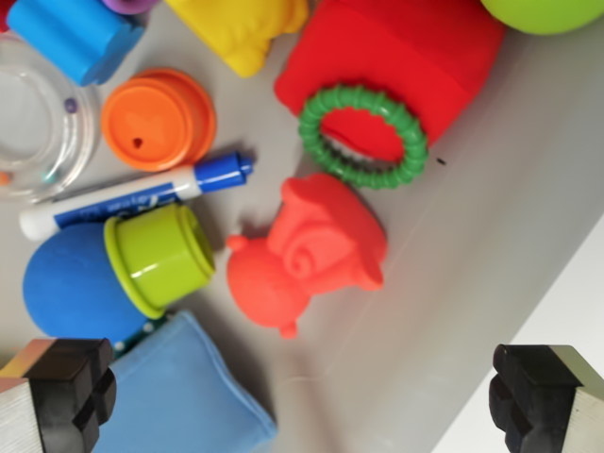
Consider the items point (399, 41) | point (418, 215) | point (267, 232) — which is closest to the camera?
point (399, 41)

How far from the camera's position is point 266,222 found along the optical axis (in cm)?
26.6

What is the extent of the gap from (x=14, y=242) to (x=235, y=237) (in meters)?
0.129

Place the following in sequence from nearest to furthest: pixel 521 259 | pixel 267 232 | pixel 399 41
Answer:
pixel 399 41 → pixel 521 259 → pixel 267 232

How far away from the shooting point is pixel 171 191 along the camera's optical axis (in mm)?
244

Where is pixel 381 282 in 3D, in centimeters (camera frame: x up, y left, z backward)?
(-2.5, -3.3, -21.7)

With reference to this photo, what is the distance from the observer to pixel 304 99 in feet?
0.743

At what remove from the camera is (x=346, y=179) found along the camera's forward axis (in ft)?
0.813

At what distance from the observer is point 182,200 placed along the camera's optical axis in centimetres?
25.9

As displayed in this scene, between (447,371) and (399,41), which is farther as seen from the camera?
(447,371)

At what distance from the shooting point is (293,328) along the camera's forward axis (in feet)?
0.840

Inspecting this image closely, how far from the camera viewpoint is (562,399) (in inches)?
3.53

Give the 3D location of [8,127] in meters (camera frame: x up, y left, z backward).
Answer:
(0.052, 0.155, -0.248)

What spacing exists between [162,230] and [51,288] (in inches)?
2.16

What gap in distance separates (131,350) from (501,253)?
0.193 metres

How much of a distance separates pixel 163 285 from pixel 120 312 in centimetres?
2.3

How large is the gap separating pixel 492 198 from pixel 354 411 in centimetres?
12.6

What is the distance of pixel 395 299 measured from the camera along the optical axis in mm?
241

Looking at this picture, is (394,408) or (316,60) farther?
(394,408)

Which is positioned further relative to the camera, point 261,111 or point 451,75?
point 261,111

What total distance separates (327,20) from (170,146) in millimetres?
90

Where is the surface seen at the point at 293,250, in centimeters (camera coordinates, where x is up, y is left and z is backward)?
(-1.1, 0.8, -23.1)

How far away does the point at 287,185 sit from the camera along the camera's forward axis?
216 mm
